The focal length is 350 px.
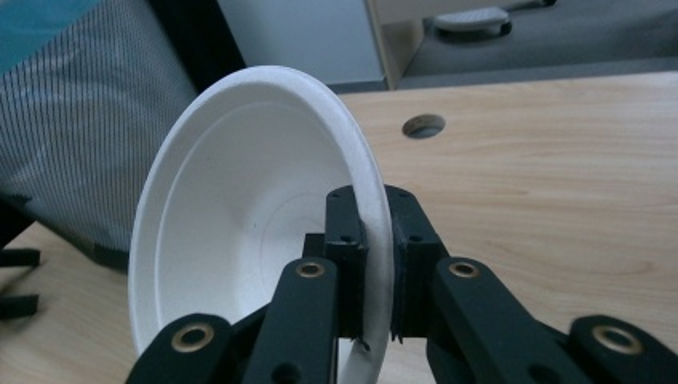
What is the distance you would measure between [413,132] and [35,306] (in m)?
0.463

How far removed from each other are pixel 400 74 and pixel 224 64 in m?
0.856

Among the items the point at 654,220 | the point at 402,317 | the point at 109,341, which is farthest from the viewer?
the point at 109,341

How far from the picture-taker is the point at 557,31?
5.347 feet

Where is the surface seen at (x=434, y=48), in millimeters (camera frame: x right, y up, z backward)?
(520, 776, -1880)

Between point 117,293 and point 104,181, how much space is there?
133 millimetres

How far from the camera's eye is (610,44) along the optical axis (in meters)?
1.430

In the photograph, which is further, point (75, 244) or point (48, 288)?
point (48, 288)

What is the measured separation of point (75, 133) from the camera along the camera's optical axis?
27.5 cm

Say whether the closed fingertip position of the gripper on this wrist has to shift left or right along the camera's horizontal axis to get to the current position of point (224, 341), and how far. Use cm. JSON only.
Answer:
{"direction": "left", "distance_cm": 2.6}

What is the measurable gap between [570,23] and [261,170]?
201.5 cm

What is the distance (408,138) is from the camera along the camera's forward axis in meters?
0.398

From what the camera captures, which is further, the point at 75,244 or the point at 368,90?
the point at 368,90

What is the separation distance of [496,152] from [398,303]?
0.300 m

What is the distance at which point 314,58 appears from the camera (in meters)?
1.733

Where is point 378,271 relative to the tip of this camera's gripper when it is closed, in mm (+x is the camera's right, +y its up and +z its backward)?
(1, -12, 29)

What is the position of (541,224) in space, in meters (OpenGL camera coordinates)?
(0.157, -0.026, -0.267)

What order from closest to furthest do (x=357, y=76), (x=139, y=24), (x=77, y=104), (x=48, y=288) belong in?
(x=77, y=104) → (x=139, y=24) → (x=48, y=288) → (x=357, y=76)

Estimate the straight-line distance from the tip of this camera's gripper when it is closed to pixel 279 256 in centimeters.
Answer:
8.3

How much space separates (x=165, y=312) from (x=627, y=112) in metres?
0.409

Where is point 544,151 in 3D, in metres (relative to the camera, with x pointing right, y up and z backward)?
(0.191, 0.037, -0.320)

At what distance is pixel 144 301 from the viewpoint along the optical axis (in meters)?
0.170

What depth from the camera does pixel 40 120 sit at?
26.1cm

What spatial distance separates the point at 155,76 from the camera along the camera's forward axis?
0.304 m

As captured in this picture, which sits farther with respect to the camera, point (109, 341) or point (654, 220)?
point (109, 341)

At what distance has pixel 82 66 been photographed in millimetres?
258

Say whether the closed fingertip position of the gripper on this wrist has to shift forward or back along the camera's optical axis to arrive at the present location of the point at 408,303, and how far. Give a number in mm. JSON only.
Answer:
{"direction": "back", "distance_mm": 34}
